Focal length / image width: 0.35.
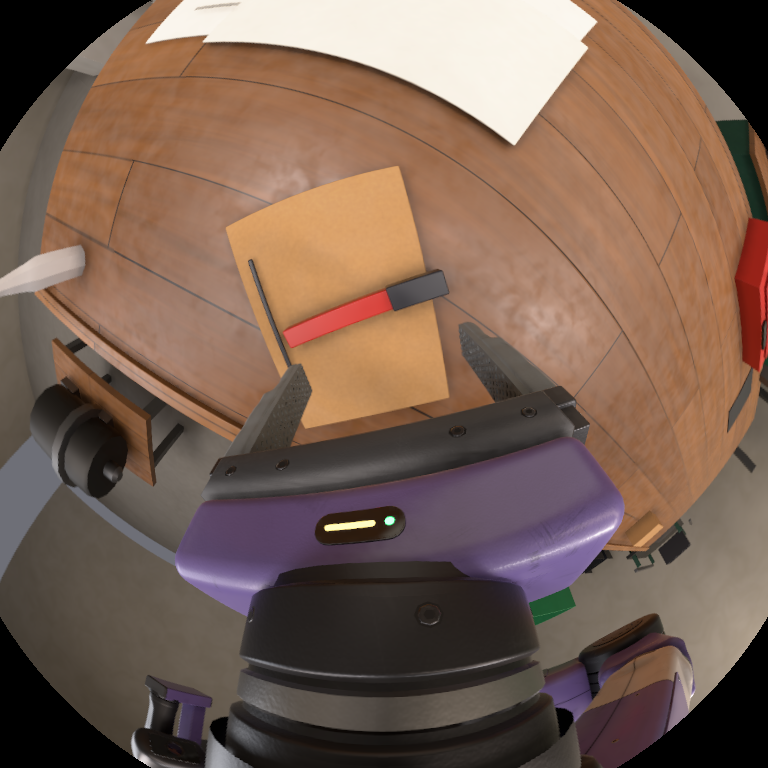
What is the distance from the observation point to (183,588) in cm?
263.8

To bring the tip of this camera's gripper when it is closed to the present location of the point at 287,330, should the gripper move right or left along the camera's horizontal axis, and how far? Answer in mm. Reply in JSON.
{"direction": "left", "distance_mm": 102}

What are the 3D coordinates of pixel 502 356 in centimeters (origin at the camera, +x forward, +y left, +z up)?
(11.8, -5.5, 1.3)

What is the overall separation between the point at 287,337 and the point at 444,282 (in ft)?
0.57

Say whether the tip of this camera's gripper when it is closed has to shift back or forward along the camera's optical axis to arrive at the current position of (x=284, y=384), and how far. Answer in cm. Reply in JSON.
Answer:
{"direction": "back", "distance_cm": 2.8}

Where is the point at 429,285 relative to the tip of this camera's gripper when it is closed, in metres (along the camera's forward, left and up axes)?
(0.067, -0.046, 0.079)

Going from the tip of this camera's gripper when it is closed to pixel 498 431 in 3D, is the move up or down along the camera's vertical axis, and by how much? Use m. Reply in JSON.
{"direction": "down", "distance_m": 0.029}

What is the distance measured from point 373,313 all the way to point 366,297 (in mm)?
18

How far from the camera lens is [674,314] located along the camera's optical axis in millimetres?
276

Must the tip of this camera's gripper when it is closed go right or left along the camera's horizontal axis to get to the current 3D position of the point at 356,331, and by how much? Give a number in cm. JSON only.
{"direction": "left", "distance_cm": 2.9}

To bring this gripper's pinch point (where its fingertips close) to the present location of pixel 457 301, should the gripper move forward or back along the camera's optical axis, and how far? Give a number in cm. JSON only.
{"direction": "forward", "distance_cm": 10.3}

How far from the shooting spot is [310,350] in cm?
30.6

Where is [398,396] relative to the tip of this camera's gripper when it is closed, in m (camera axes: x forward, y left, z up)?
(0.152, -0.020, -0.033)

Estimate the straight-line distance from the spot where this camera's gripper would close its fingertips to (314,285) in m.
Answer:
0.14

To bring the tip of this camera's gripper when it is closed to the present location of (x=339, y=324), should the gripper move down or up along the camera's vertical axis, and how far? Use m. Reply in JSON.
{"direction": "up", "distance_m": 0.044}

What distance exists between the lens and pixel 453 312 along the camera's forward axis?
0.29 metres

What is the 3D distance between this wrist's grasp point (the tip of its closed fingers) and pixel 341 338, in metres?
0.13

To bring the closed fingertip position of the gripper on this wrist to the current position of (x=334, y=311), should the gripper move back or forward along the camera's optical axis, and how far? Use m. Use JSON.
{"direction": "forward", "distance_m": 0.082}

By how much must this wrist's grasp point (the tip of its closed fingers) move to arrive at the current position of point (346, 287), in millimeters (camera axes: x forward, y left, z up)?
(88, 38, 85)
